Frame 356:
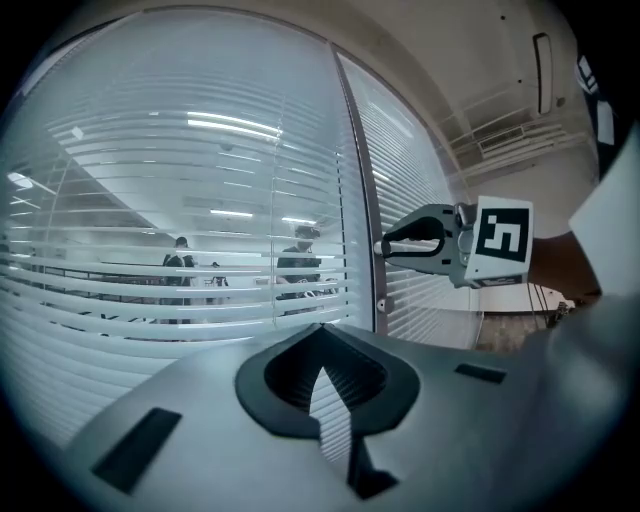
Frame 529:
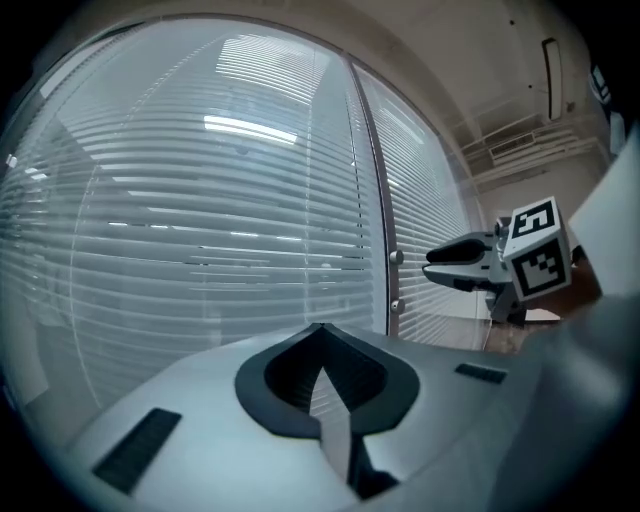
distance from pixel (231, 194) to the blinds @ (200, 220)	0.051 m
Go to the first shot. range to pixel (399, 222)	0.214 m
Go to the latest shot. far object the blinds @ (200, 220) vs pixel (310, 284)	Pixel (310, 284)
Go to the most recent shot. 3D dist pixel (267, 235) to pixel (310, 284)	0.089 m
